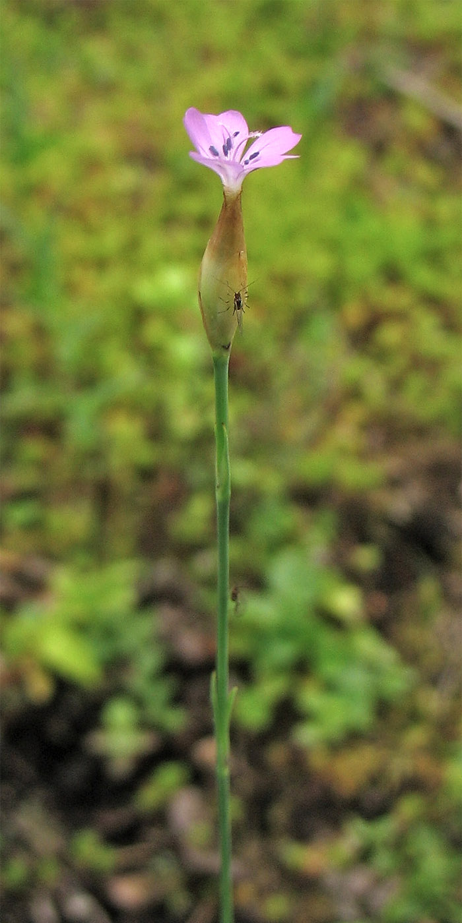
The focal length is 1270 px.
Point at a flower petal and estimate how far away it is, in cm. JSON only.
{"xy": [270, 148], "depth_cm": 11.2}
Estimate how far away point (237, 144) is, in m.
0.115
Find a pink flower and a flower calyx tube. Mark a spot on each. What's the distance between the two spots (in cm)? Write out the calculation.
Pink flower: at (233, 144), depth ≈ 11.4 cm
Flower calyx tube: at (224, 275), depth ≈ 11.0 cm
Difference in the image plane ≈ 1.2 cm
Depth difference = 11.4 - 11.0 = 0.4 cm
Distance = √(difference in the image plane² + depth difference²) = √(1.2² + 0.4²) = 1.3 cm
